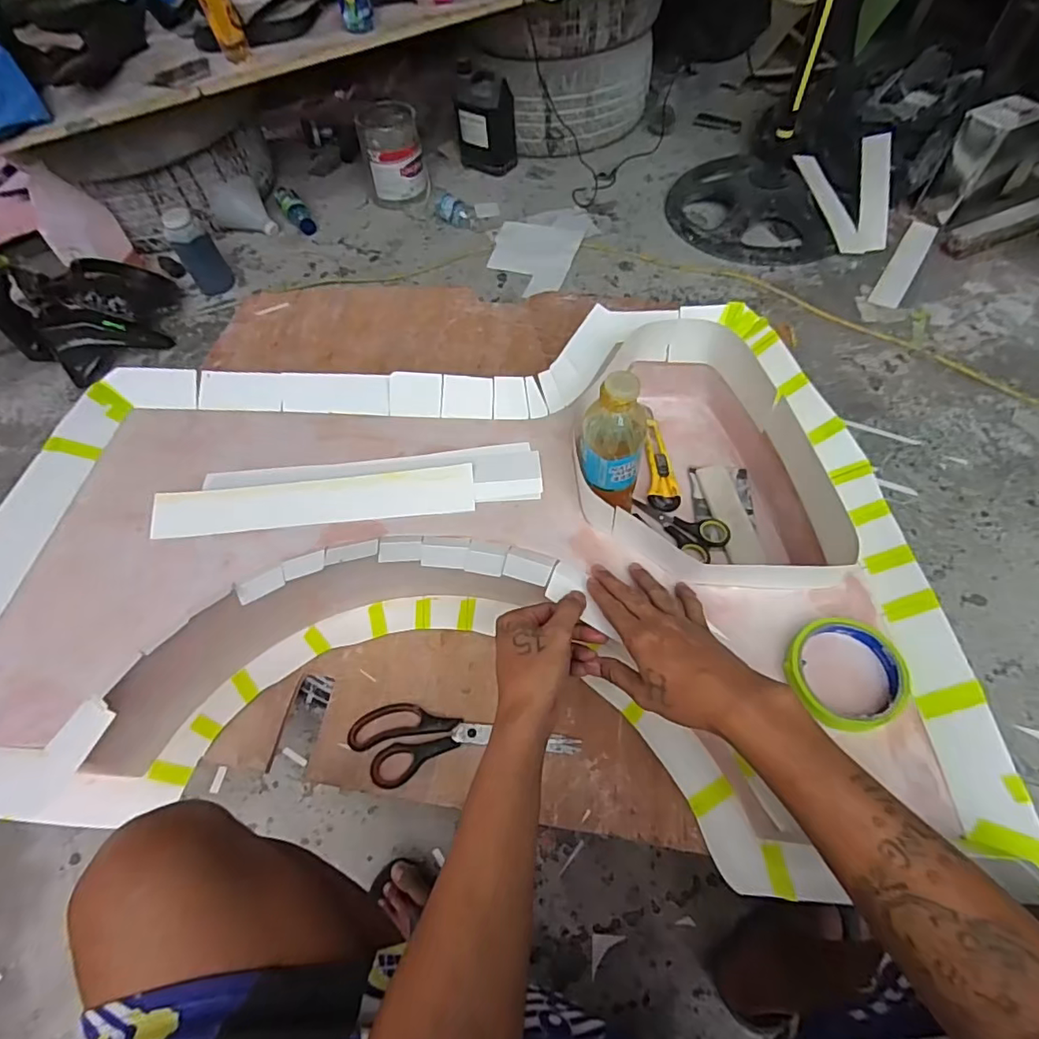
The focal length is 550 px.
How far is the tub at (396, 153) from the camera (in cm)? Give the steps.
Edges: (380, 100), (402, 205)
True size ≈ 30.3 cm
Apparent size = √((402 - 380)² + (205 - 100)²) = 107 px
Distance = focal length · true size / apparent size = 550 · 30.3 / 107 = 155.7 cm
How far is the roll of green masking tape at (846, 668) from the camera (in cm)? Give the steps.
Edges: (785, 674), (907, 674)
True size ≈ 10.1 cm
Apparent size = 907 - 785 = 122 px
Distance = focal length · true size / apparent size = 550 · 10.1 / 122 = 45.5 cm
